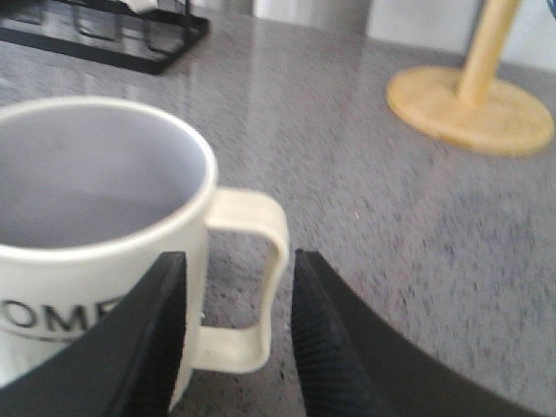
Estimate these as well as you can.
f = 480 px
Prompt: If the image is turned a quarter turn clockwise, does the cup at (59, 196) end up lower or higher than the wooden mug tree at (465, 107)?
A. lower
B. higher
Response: B

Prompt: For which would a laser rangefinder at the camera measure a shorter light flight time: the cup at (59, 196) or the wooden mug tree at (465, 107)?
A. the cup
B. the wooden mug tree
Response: A

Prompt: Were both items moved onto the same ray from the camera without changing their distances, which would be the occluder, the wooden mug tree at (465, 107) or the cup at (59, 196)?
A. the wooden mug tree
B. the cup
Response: B

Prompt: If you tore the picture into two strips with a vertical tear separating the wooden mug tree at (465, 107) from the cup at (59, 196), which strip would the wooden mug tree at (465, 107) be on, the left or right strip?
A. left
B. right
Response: B

